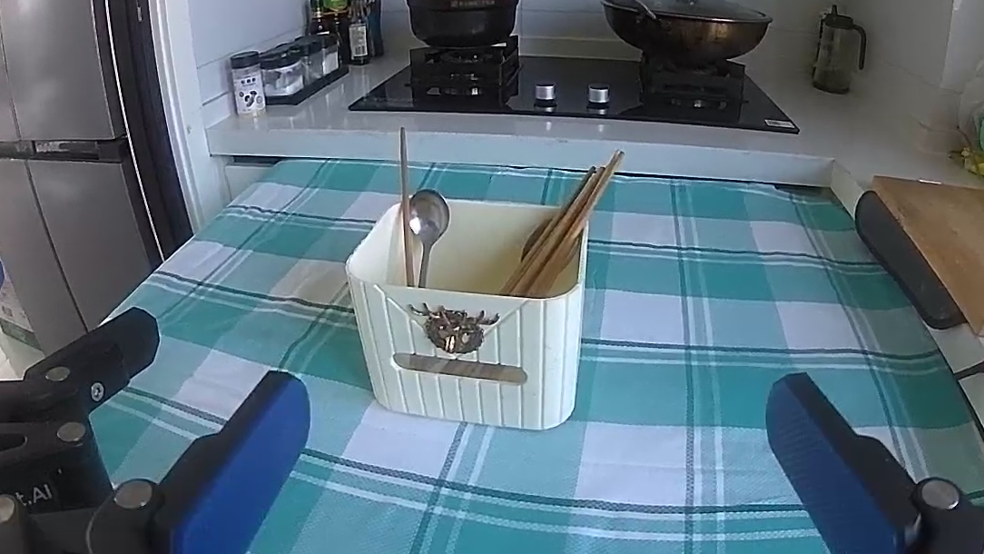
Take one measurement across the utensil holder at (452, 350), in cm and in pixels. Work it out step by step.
Real span ≈ 15.5 cm
Opposite edges: (352, 304), (581, 320)
Span in pixels = sqrt((581 - 352)^2 + (320 - 304)^2) = 230 px
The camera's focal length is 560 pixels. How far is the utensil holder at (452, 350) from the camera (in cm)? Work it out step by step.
Distance = focal length * real span / span in pixels = 560 * 15.5 / 230 = 37.7 cm
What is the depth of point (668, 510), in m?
0.329
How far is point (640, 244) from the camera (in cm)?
63.9
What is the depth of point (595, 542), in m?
0.310
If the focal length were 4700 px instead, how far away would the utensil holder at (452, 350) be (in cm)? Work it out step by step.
Distance = focal length * real span / span in pixels = 4700 * 15.5 / 230 = 316.7 cm
